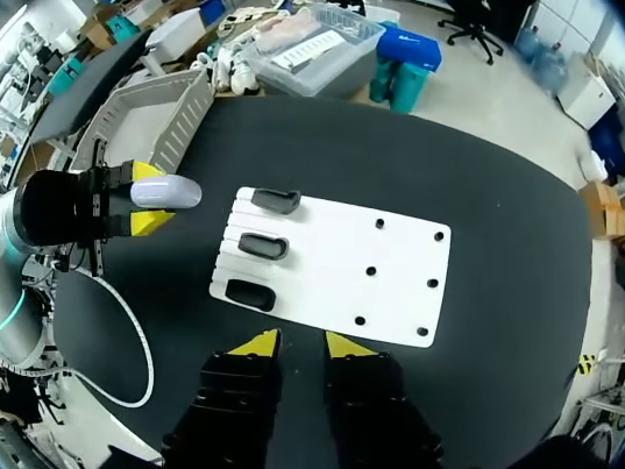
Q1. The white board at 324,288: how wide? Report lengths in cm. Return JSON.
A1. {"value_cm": 15.7}

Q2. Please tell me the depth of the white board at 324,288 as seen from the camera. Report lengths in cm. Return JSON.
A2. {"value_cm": 29.1}

